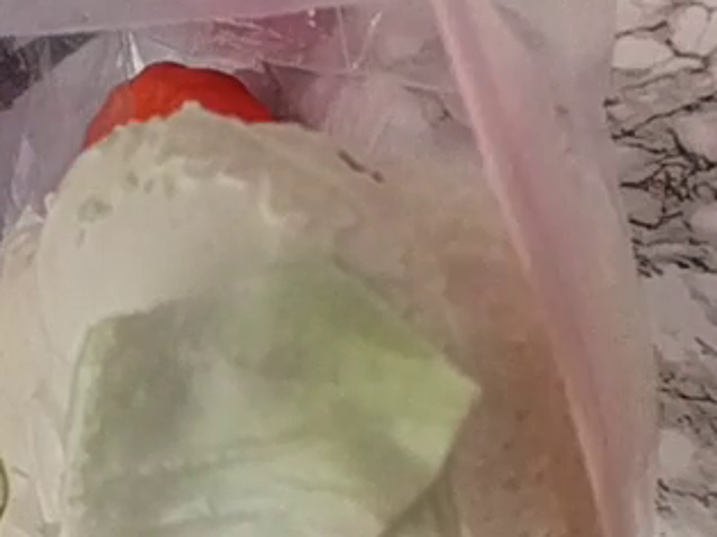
[INFO] the point at (663, 32) depth (inches): 7.0
[INFO] 3D distance between the point at (663, 32) and the point at (713, 488) (inches): 4.2
[INFO] depth reading for the point at (713, 488) (inches): 6.2
